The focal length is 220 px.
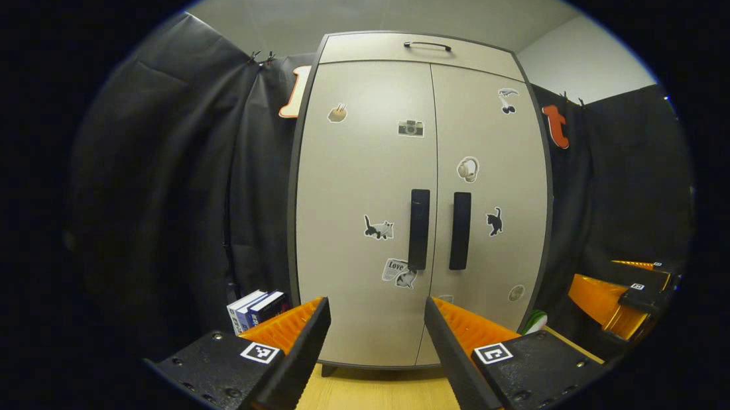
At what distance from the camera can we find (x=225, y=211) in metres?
0.659

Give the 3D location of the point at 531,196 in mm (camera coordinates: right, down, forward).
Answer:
(345, -22, 342)

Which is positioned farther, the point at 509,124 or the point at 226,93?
the point at 226,93

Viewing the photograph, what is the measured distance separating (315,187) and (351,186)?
66 mm

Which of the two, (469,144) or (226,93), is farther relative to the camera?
(226,93)

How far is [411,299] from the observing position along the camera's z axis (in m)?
0.362

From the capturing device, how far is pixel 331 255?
0.368 metres

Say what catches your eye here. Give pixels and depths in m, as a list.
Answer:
- cabinet [423,197]: 0.356 m

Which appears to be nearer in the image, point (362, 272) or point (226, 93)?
point (362, 272)

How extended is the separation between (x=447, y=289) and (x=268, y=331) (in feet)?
1.169

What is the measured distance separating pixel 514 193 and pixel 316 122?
42.3cm

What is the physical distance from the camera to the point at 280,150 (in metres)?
0.721

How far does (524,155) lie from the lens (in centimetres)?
34.5

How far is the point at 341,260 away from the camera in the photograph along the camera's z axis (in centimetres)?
36.8

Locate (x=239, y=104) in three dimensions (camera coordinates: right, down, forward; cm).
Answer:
(-50.7, -44.8, 64.3)

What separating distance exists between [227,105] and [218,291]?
785mm

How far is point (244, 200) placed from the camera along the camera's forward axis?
695 mm

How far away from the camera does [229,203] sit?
26.51 inches
